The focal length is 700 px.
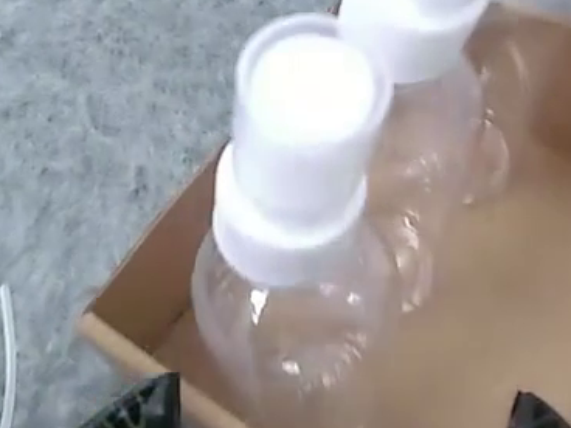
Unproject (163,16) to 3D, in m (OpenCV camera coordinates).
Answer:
(-0.053, -0.085, 0.309)

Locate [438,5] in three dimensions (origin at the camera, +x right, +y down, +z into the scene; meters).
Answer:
(0.025, -0.034, 0.118)

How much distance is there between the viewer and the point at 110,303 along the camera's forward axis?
19.9cm

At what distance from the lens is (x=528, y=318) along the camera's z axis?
0.229 meters

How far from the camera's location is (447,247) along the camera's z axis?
0.244 meters

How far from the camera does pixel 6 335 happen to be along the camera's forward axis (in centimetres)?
23.2

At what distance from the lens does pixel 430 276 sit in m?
0.236

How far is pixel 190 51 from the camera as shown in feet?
0.978

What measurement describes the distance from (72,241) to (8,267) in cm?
2.5

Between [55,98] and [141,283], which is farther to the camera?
[55,98]

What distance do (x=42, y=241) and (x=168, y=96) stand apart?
0.254 feet

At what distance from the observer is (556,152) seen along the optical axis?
0.844 feet

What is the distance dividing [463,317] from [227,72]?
0.454ft

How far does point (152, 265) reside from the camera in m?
0.212

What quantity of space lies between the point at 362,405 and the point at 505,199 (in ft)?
0.300

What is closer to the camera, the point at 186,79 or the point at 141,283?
the point at 141,283

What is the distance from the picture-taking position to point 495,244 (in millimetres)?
244

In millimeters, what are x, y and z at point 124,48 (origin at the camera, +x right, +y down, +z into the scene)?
(-68, -69, 300)

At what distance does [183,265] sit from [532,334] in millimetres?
115

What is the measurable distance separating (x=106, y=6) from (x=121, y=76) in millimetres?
42
